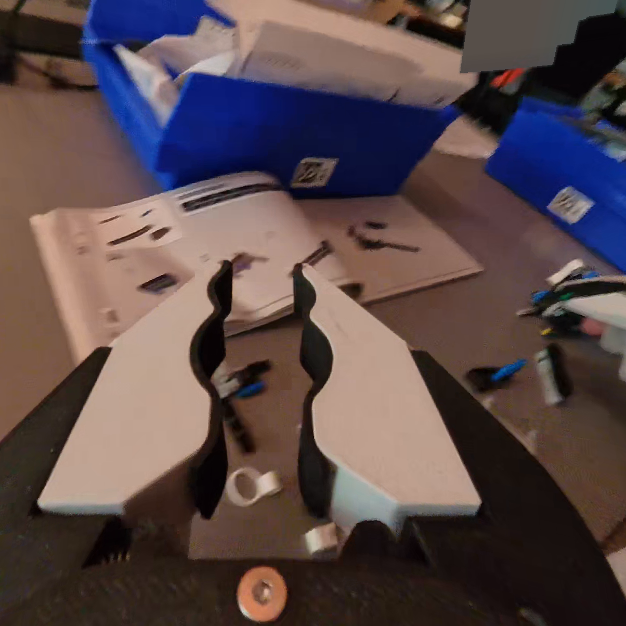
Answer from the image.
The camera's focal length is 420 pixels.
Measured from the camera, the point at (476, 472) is 7 cm away.
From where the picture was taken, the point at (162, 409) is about 8 cm away.
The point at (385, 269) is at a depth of 37 cm.
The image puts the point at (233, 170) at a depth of 33 cm.
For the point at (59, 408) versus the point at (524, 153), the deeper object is the point at (524, 153).
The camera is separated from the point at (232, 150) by 31 cm.
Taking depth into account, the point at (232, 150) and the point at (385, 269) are 16 cm apart.
